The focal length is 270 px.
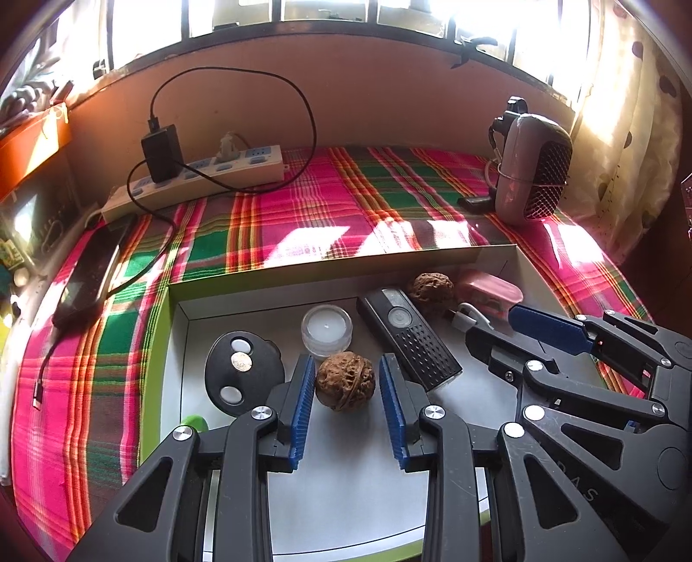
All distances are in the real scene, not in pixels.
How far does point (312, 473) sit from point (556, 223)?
0.412 metres

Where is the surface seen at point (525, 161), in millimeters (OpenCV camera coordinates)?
(176, -129, 194)

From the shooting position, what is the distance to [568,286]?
19.9 cm

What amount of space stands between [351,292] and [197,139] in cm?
36.3

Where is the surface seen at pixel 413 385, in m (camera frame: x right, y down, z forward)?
(0.026, 0.035, 0.094)

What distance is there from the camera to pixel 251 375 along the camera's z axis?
0.118m

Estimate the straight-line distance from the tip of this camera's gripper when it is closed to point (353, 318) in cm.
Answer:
3.8

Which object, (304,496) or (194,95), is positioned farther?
(194,95)

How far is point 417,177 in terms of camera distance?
31.7 centimetres

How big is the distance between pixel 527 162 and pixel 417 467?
27.1 cm

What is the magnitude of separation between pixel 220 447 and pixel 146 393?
0.183ft

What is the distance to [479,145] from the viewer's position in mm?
416

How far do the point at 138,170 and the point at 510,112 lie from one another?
528 mm

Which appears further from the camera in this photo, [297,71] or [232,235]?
[297,71]

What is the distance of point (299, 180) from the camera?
29.1 centimetres

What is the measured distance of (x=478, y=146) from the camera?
1.369 feet

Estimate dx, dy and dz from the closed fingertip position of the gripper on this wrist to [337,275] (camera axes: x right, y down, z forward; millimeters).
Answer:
(-4, -45, 24)

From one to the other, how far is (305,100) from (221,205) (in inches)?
7.47

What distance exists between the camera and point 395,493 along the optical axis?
99 millimetres

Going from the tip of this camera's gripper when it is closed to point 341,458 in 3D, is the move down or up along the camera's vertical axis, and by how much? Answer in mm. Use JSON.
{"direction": "down", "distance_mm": 44}

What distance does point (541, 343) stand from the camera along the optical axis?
15.2 centimetres

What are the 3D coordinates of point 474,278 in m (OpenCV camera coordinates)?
(0.085, -0.010, 0.162)

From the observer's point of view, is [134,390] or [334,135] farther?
[334,135]

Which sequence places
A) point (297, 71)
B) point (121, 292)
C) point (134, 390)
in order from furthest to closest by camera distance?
point (297, 71)
point (121, 292)
point (134, 390)

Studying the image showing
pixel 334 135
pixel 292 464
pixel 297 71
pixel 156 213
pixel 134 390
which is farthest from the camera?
pixel 334 135

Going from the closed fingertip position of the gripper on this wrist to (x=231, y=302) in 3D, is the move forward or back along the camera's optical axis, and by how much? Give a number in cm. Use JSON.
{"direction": "forward", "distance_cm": 1.9}

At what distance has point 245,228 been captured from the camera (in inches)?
8.71
